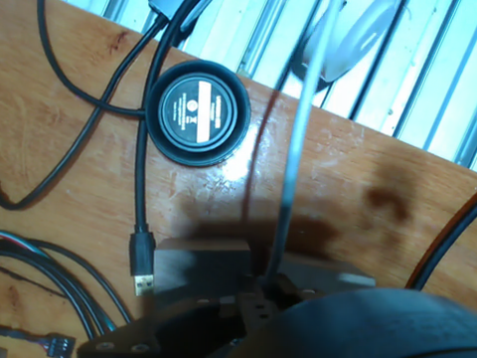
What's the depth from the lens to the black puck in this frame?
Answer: About 25.1 cm.
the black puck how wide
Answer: The black puck: about 5.8 cm.
